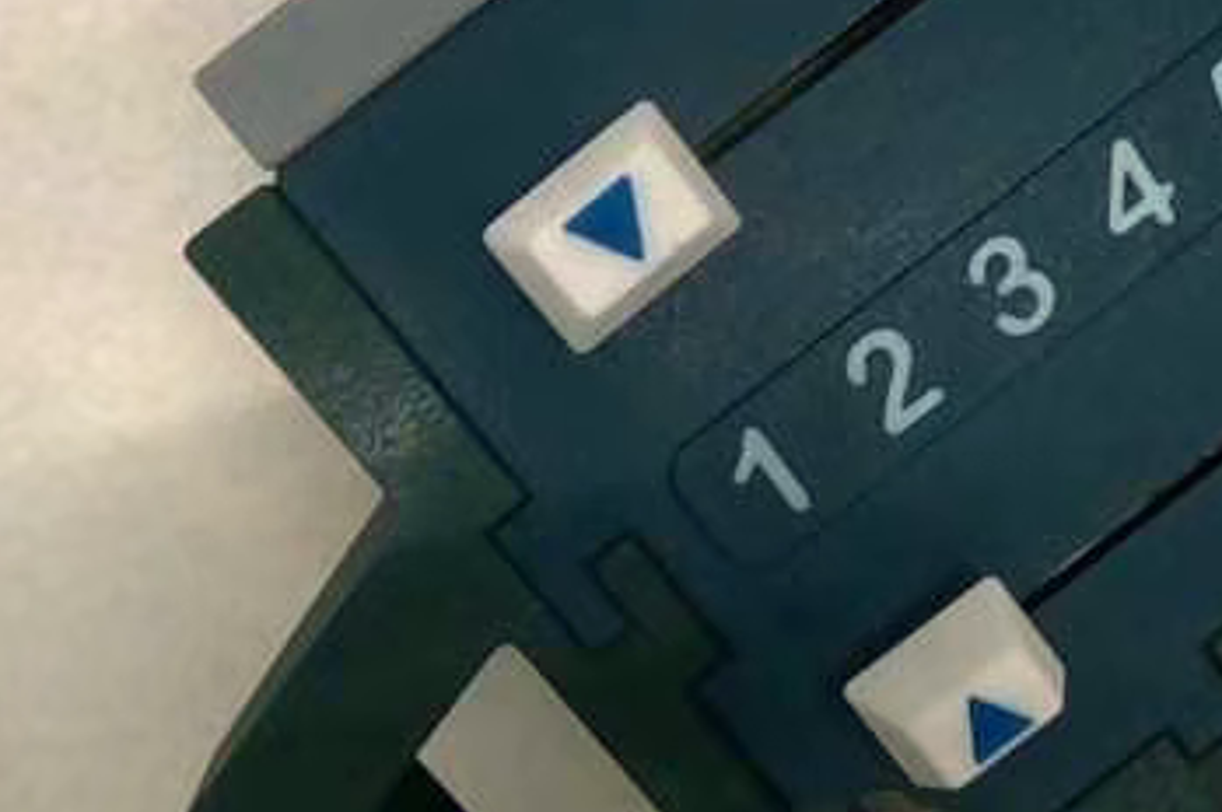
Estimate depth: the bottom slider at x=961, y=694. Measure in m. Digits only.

0.146

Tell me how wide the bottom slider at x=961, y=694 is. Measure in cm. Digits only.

1.9

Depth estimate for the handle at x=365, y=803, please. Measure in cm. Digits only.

14.9

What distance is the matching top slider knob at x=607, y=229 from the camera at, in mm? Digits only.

125

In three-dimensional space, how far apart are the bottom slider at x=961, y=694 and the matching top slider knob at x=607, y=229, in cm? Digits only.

5.5

